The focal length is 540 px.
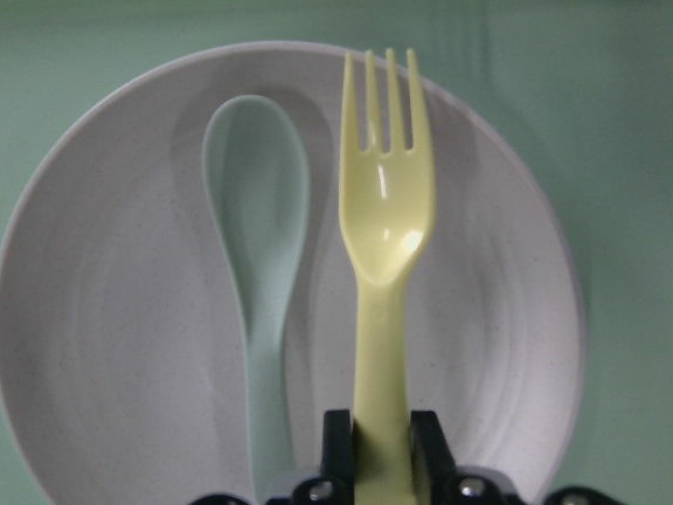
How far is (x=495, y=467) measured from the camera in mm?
188

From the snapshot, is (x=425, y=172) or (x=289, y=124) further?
(x=289, y=124)

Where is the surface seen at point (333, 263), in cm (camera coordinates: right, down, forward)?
(-0.1, 0.4, 19.7)

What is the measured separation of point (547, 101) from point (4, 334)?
0.680ft

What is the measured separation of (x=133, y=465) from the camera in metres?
0.20

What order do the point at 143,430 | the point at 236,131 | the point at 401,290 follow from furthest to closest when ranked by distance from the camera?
the point at 143,430 > the point at 236,131 > the point at 401,290

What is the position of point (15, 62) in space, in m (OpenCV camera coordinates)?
(-0.120, -0.071, 0.203)

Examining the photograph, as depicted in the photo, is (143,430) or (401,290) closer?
(401,290)

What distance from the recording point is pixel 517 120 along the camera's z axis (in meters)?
0.19

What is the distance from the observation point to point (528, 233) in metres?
0.18

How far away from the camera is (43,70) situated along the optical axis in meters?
0.20

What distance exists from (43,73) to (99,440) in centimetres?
13.9

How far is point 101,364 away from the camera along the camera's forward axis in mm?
204

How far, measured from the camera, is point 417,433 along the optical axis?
143 mm

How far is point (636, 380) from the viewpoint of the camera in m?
0.20

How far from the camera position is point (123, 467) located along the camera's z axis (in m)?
0.20

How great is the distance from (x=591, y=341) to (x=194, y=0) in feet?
0.62

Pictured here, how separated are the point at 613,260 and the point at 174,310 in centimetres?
16.1

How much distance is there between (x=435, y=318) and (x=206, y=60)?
0.386ft

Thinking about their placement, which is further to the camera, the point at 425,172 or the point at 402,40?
the point at 402,40

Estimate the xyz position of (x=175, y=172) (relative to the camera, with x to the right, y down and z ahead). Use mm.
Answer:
(-58, -29, 195)

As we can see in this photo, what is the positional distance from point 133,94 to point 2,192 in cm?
7.5

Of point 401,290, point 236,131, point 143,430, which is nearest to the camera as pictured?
point 401,290
